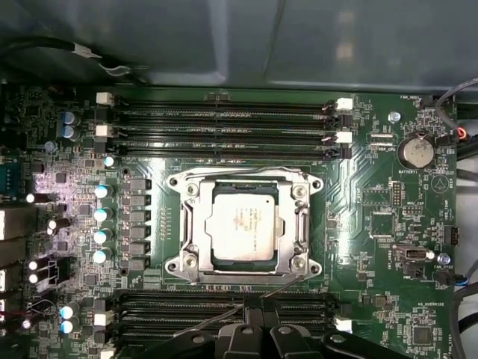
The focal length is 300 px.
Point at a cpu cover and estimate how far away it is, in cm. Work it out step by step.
Location: (196, 224)
Endpoints: (180, 224), (309, 225)
Span in the image = sqrt((309 - 180)**2 + (225 - 224)**2) = 129 px
Physical span ~ 8.3 cm
Distance = focal length * physical span / span in the image = 300 * 8.3 / 129 = 19.3 cm
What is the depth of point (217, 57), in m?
0.16
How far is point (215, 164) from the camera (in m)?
0.20
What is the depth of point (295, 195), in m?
0.19
